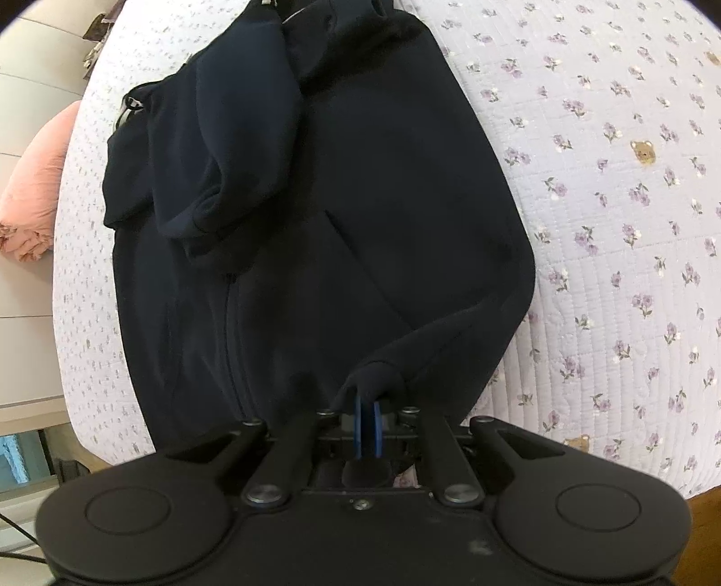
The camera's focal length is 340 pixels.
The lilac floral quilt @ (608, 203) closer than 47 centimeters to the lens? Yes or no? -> yes
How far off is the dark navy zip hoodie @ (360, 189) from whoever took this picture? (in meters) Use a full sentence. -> The camera sees the dark navy zip hoodie @ (360, 189) at a depth of 0.184 meters.
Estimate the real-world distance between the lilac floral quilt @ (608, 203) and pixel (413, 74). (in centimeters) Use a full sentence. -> Between the lilac floral quilt @ (608, 203) and pixel (413, 74), the distance is 16.6 centimeters.
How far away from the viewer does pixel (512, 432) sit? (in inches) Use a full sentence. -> Pixel (512, 432) sits 3.3 inches from the camera.
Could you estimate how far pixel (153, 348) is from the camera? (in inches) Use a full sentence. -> Pixel (153, 348) has a depth from the camera of 12.8 inches.
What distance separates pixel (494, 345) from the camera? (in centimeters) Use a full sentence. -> Looking through the camera, pixel (494, 345) is about 16.4 centimeters away.
